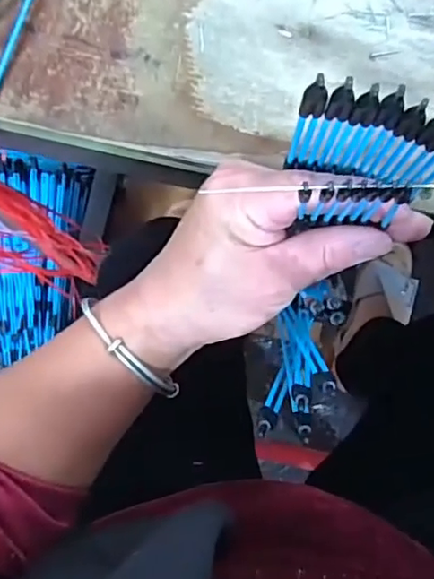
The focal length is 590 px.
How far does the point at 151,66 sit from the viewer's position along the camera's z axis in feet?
1.094

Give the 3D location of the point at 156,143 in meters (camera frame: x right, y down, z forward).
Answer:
(-0.031, -0.079, 0.326)

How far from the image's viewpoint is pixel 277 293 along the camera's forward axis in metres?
0.243

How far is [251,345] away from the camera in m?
1.087

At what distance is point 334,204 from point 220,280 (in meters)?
0.055

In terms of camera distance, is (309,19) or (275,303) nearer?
(275,303)

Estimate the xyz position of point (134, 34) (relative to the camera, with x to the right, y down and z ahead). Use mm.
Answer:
(-44, -141, 337)

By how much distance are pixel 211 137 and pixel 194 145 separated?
0.010 meters

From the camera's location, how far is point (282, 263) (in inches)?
9.41

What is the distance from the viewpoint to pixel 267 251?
0.238 m

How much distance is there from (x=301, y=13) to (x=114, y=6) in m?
0.105

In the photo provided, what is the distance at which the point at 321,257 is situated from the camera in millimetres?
238

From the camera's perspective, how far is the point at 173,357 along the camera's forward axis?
0.885ft

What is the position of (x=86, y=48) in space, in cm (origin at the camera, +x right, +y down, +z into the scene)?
(-6.9, -13.2, 33.6)

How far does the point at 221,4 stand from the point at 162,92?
0.063 metres

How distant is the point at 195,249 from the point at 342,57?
171 mm

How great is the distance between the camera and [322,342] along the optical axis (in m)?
1.071

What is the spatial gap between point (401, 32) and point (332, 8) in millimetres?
43

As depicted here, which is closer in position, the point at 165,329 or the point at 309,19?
the point at 165,329

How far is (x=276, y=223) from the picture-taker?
9.16 inches
